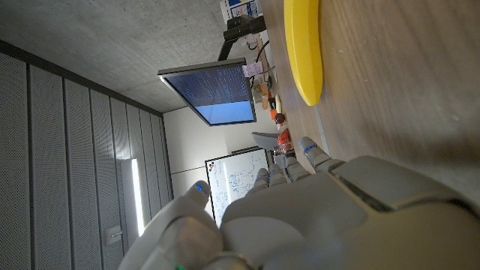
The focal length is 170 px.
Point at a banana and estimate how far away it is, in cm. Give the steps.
Pixel: (304, 46)
Endpoints: (288, 53), (321, 52)
Size in the image = sqrt((321 - 288)**2 + (53 - 52)**2) = 33 px
Actual size ~ 3.7 cm
Distance from the camera = focal length * actual size / size in the image = 170 * 3.7 / 33 = 19.1 cm
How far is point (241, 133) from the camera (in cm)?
228.6
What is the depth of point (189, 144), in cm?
238.5
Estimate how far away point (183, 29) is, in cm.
119.5
